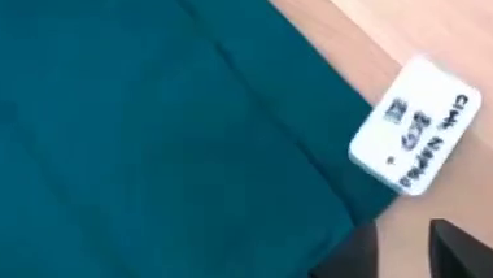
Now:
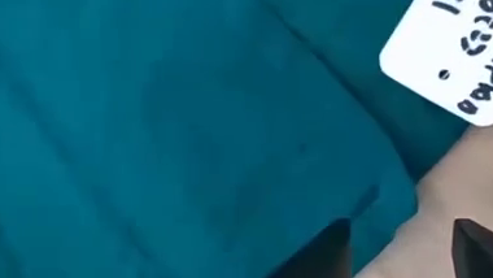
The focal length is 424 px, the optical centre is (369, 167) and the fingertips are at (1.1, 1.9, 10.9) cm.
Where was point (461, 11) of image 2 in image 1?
[402, 119]
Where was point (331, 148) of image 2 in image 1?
[298, 206]
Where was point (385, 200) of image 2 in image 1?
[334, 245]
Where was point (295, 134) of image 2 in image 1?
[271, 194]
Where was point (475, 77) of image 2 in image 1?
[410, 163]
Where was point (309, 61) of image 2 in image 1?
[287, 145]
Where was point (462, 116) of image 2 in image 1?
[401, 188]
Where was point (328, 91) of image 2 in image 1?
[299, 166]
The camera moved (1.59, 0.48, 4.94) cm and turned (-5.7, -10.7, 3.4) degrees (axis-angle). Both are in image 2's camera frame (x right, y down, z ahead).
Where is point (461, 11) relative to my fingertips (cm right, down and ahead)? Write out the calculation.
Same point in image 1: (402, 119)
Lens distortion: small
With the camera's turn undone = (402, 119) rotated by (5.7, 10.7, -3.4) degrees = (481, 69)
Parallax in y = 69 − 11 = 58 px
Pixels from centre = 69 − 167 = -98 px
Depth = (focal length × move down − pixels from centre × move ahead) / parallax = (424 × 0.48 − (-98) × 4.94) / 58 = (203.52 − (-484.12)) / 58 = 687.64 / 58 = 11.9 cm
Right of the camera = (x − centre x) × depth / focal length = (461 − 369) × 11.9 / 424 = 2.6 cm
Down from the camera = (y − centre y) × depth / focal length = (11 − 167) × 11.9 / 424 = -4.4 cm
Offset = (right, down, depth) − fingertips = (2.6, -4.4, 11.9) − (1.1, 1.9, 10.9) = (1.5, -6.3, 1.0) cm
Between the fingers? no
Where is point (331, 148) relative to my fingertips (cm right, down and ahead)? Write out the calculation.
Same point in image 1: (298, 206)
Lens distortion: small
With the camera's turn undone = (298, 206) rotated by (5.7, 10.7, -3.4) degrees = (379, 165)
Parallax in x = 379 − 331 = 48 px
Pixels from centre = 379 − 369 = 10 px
Depth = (focal length × move right − pixels from centre × move ahead) / parallax = (424 × 1.59 − 10 × 4.94) / 48 = (674.16 − 49.4) / 48 = 624.76 / 48 = 13.0 cm
Right of the camera = (x − centre x) × depth / focal length = (331 − 369) × 13.0 / 424 = -1.2 cm
Down from the camera = (y − centre y) × depth / focal length = (148 − 167) × 13.0 / 424 = -0.6 cm
Offset = (right, down, depth) − fingertips = (-1.2, -0.6, 13.0) − (1.1, 1.9, 10.9) = (-2.3, -2.5, 2.1) cm
Between the fingers? no
